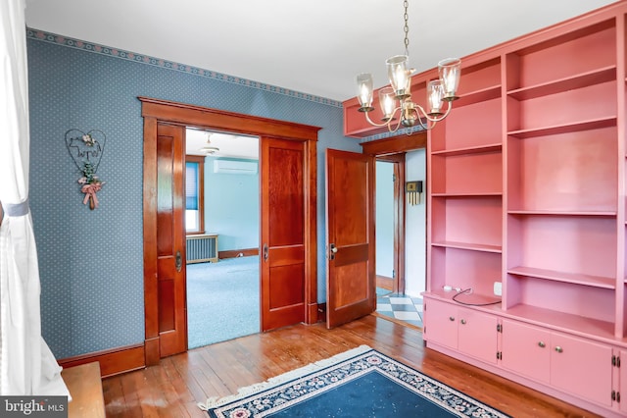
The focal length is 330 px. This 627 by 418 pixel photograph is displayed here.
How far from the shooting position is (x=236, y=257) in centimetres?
866

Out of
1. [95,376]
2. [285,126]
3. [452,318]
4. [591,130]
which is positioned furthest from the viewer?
[285,126]

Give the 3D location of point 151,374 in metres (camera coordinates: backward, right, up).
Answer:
(-2.82, -1.39, -1.42)

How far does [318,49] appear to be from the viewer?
2816 mm

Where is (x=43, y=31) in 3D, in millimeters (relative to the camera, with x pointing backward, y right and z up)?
(-2510, -2060, 1349)

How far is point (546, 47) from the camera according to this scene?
267cm

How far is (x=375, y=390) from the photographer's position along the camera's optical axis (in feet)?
8.37

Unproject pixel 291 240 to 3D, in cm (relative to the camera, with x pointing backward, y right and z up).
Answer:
(-397, -27, -38)

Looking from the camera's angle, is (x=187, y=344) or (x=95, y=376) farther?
(x=187, y=344)

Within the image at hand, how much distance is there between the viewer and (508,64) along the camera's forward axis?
2.75 meters

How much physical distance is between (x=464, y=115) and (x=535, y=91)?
2.29 feet

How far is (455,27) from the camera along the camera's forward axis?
2479mm

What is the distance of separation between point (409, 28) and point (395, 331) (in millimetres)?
3026

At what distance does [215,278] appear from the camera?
21.0 ft

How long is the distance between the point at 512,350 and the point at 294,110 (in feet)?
10.5

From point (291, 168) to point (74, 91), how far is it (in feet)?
7.08

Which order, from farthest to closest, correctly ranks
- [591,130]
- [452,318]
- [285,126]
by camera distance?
[285,126] > [452,318] > [591,130]

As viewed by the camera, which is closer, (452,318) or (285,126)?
(452,318)

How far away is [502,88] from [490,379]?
2401 mm

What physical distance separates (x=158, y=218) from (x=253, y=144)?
161 inches

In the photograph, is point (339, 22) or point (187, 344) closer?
point (339, 22)

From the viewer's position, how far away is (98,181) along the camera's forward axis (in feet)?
8.98

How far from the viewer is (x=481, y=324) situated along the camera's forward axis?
2.82 meters
